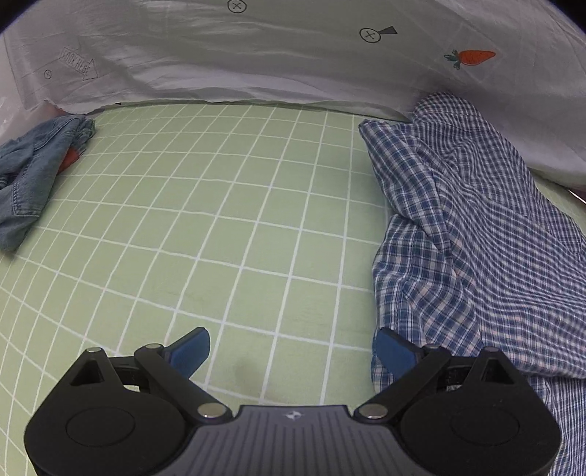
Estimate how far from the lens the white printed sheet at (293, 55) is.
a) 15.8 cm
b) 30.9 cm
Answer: b) 30.9 cm
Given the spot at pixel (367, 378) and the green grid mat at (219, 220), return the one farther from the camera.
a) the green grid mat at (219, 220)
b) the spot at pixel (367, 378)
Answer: a) the green grid mat at (219, 220)
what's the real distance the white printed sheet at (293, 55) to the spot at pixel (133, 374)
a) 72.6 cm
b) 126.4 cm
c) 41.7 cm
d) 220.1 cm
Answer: c) 41.7 cm
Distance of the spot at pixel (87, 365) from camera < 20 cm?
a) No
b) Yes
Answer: b) Yes
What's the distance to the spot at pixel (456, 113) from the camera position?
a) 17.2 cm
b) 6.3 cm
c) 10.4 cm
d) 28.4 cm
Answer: d) 28.4 cm
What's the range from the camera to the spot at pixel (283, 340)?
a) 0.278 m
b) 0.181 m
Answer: b) 0.181 m
